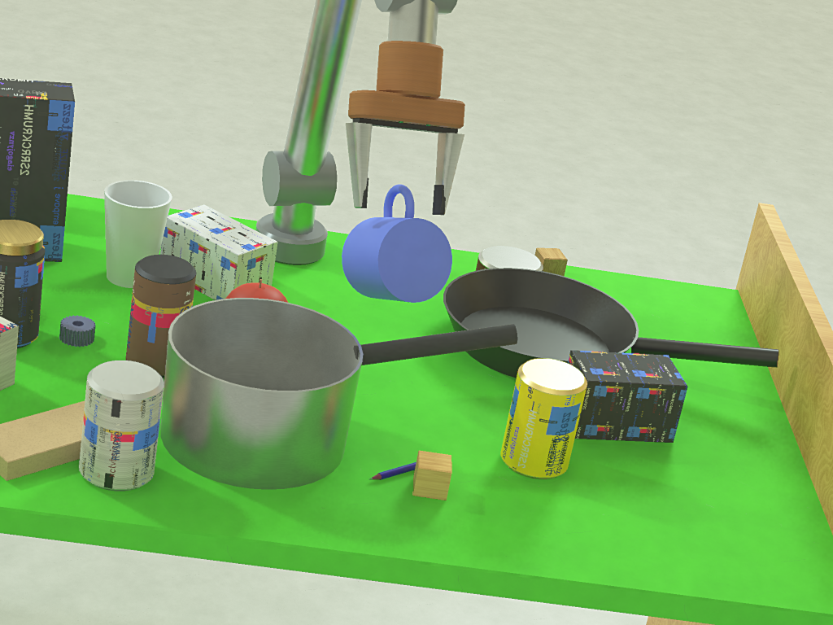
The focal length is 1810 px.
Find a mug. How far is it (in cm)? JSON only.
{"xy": [397, 255], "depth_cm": 193.6}
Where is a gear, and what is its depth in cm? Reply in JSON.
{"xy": [77, 330], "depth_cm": 200.7}
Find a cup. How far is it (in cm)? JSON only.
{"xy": [133, 226], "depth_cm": 211.6}
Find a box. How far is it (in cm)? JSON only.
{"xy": [629, 396], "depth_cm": 199.7}
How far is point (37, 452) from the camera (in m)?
1.769
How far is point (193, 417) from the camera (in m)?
1.799
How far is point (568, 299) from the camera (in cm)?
227.8
